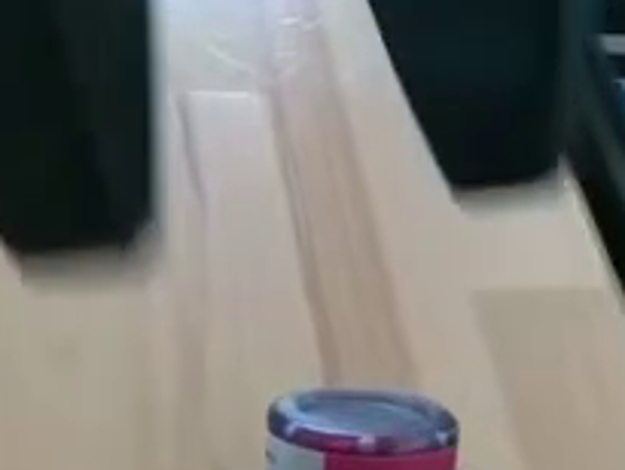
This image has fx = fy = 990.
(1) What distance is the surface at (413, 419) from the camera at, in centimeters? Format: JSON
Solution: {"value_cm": 9.4}
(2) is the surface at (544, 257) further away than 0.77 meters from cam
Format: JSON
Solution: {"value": false}
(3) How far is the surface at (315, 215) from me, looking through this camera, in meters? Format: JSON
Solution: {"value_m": 0.301}
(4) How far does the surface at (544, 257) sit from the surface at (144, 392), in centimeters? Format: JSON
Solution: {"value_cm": 13.5}
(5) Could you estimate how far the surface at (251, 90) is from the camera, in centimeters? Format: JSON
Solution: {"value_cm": 33.1}
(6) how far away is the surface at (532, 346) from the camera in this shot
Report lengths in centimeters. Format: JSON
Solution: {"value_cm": 28.8}
